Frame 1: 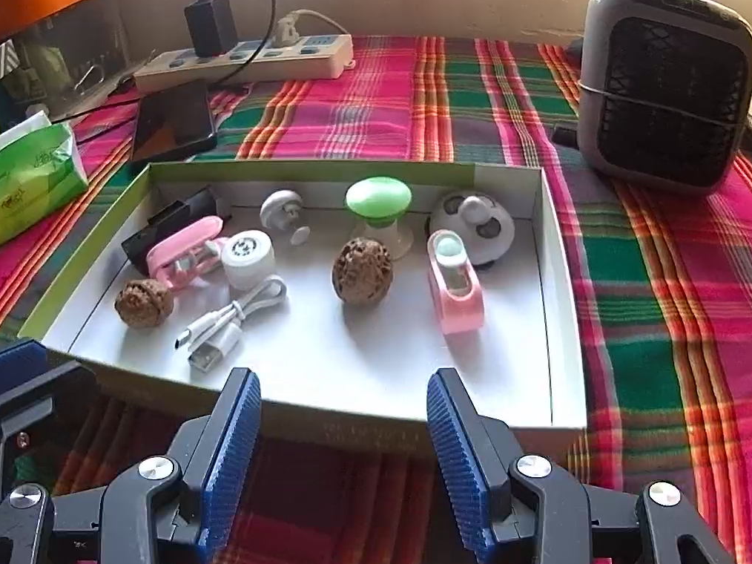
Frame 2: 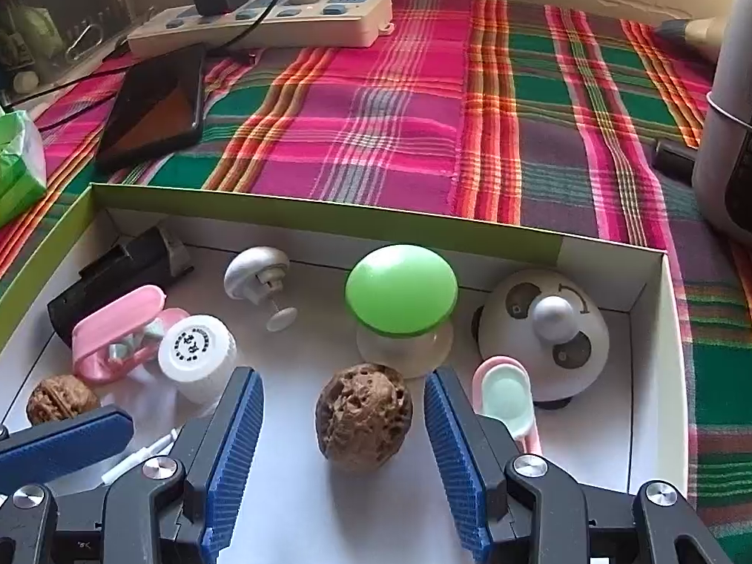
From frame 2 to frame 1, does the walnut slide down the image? no
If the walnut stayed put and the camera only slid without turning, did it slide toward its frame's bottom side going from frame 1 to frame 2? no
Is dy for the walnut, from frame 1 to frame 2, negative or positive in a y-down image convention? positive
